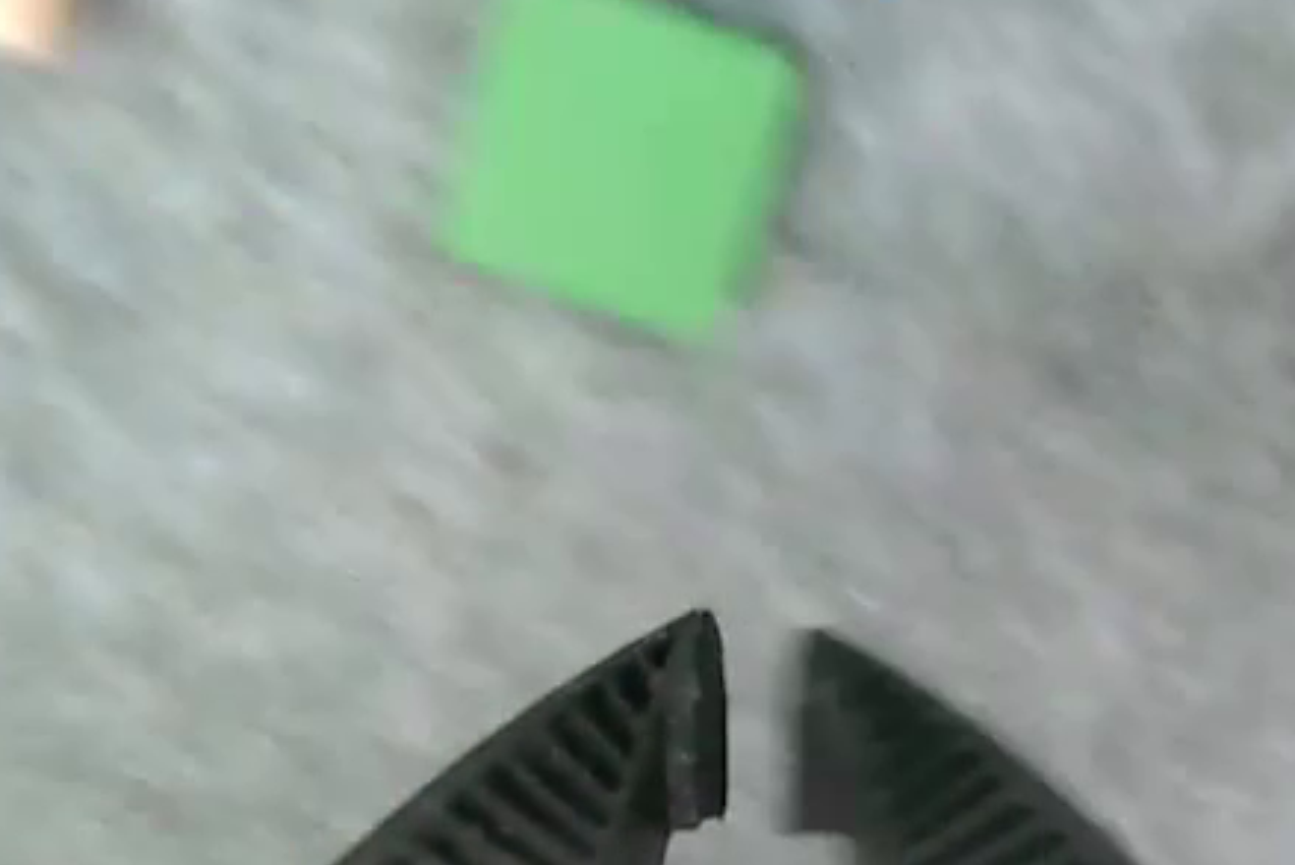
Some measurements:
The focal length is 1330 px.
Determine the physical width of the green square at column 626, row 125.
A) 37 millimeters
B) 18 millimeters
A

